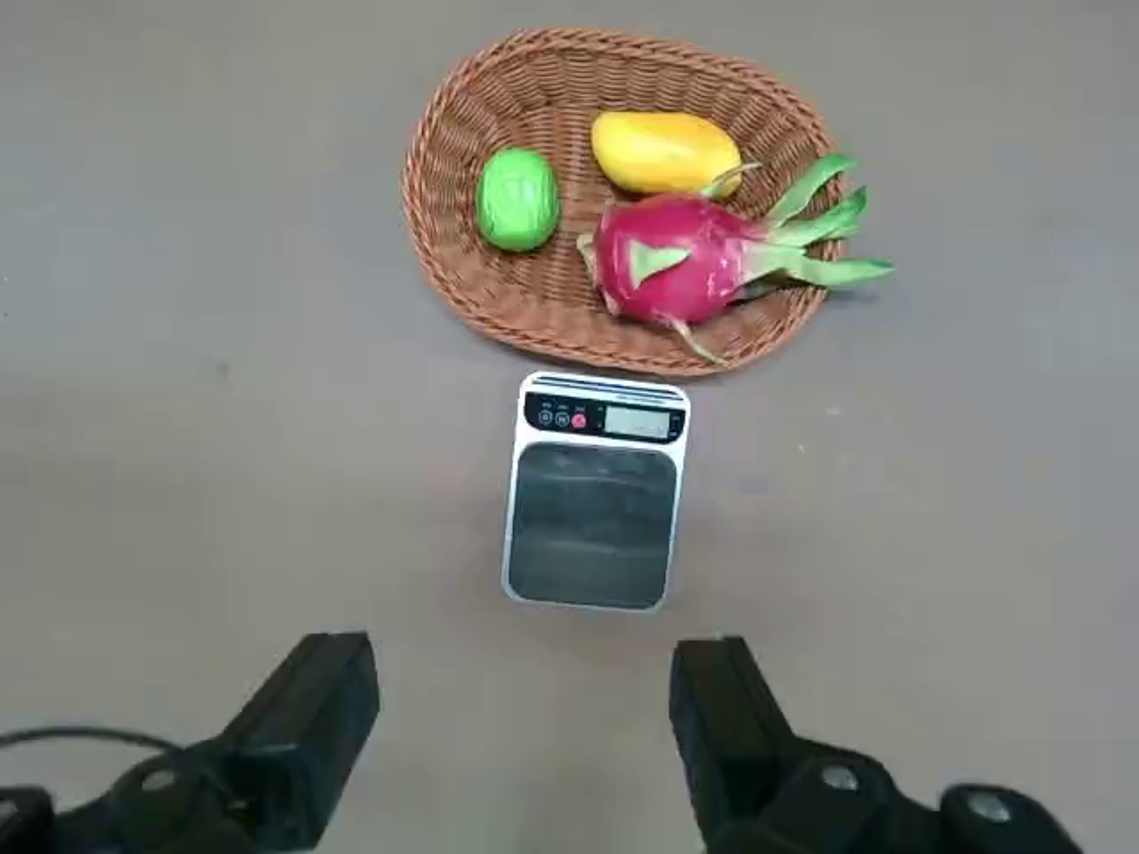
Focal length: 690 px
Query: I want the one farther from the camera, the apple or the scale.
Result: Of the pair the apple and the scale, the one farther out is the scale.
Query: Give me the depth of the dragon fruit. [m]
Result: Relative to the camera, the dragon fruit sits at a depth of 0.479 m.
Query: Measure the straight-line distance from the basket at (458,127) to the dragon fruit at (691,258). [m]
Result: The straight-line distance between the basket and the dragon fruit is 0.225 m.
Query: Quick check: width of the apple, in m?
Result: The real width of the apple is roughly 0.065 m.
